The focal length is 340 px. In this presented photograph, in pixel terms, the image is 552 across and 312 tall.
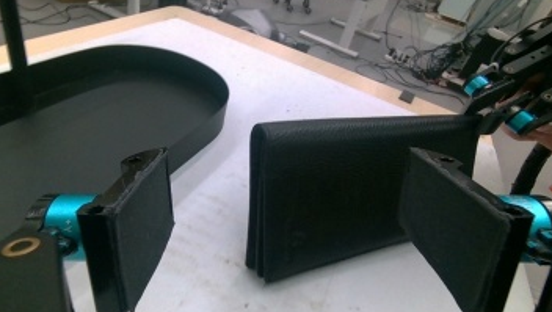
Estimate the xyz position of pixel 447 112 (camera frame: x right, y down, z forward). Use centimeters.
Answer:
(26.7, -6.8, 54.9)

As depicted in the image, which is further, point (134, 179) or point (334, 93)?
point (334, 93)

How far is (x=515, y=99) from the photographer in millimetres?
262

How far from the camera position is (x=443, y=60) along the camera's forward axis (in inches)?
103.76

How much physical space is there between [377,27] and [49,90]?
350.2 centimetres

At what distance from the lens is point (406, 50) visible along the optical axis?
2975 millimetres

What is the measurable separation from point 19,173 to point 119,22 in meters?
0.365

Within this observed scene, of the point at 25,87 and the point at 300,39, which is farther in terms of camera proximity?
the point at 300,39

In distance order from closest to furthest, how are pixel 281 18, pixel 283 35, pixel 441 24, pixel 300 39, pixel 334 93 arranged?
pixel 334 93
pixel 283 35
pixel 300 39
pixel 281 18
pixel 441 24

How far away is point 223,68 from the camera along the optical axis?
0.439 meters

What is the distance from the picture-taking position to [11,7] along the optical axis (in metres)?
0.231

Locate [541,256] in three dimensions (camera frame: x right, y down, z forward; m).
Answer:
(0.055, 0.021, 0.073)

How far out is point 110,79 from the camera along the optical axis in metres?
0.349

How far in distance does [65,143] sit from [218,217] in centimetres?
13.9

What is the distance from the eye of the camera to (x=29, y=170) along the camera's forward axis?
0.230 m

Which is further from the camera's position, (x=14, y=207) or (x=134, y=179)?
(x=14, y=207)

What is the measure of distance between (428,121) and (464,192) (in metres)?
0.169

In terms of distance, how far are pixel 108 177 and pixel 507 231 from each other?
24.4 cm

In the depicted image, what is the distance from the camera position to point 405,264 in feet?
0.830

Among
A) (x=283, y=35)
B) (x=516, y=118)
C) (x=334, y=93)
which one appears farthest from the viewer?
(x=283, y=35)

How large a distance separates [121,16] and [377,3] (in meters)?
1.880

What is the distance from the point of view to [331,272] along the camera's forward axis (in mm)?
230

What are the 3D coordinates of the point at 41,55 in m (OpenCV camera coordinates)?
(-0.266, -0.114, 0.371)
